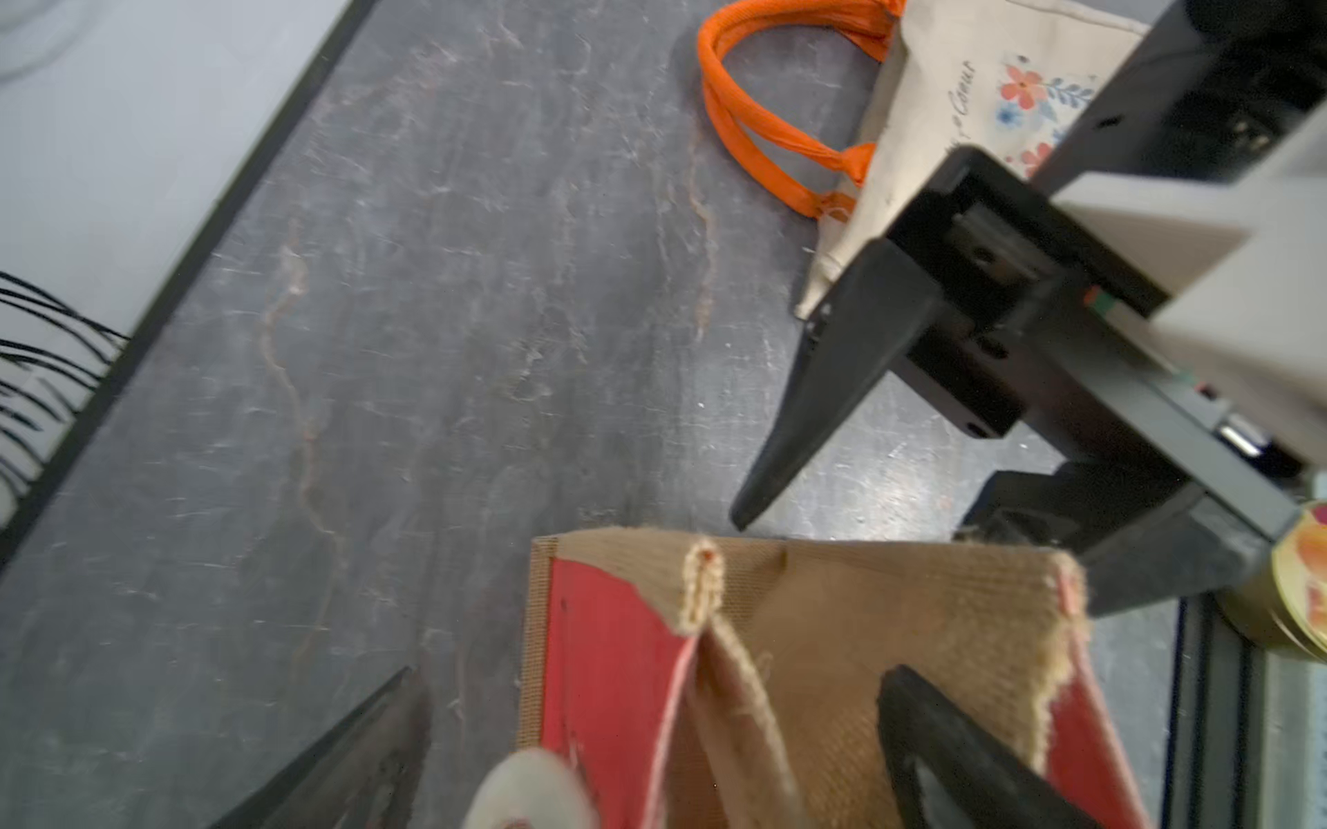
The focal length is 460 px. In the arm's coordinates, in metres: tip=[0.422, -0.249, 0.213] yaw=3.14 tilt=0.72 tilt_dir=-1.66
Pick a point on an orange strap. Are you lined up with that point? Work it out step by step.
Orange strap: at (721, 39)
Spot straight below the gripper: (634, 589)
Offset right in the picture ≈ 0.065 m
Offset up in the picture ≈ 0.390 m
Picture right, in the arm's axes = (cos(yaw), sin(yaw)) = (cos(3.14), sin(3.14)) = (-1.000, 0.002)
Picture up, in the arm's axes = (-sin(yaw), cos(yaw)) = (-0.002, -1.000)
Move = offset right * picture right + offset up * picture up = 0.065 * (-1.000, 0.002) + 0.390 * (-0.002, -1.000) = (-0.066, -0.390) m
Target = tip + move = (0.422, -0.249) + (-0.066, -0.390) = (0.356, -0.639) m
Length of the move = sqrt((-0.066)^2 + (-0.390)^2) = 0.396 m
Lined up (within 0.02 m)? 0.396 >= 0.02, so no
